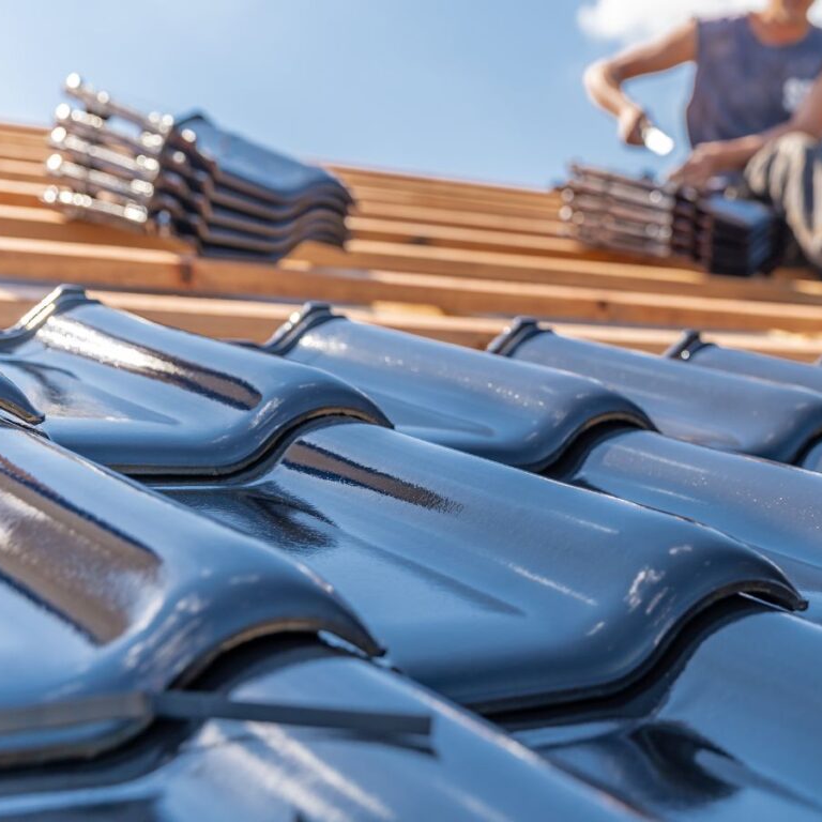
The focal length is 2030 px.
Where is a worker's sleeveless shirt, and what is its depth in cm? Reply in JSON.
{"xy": [750, 79], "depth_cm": 439.9}
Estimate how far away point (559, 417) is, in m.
2.045
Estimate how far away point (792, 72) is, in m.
4.369
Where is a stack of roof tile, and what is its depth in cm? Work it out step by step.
Position in the image: (186, 180)
Edges: (50, 142), (345, 226)
Size in pixels = √((345 − 50)² + (226 − 142)²) = 307 px
True size ≈ 46.3 cm
Depth = focal length × true size ÷ size in pixels = 2030 × 46.3 ÷ 307 = 306.2 cm
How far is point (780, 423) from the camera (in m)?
2.126
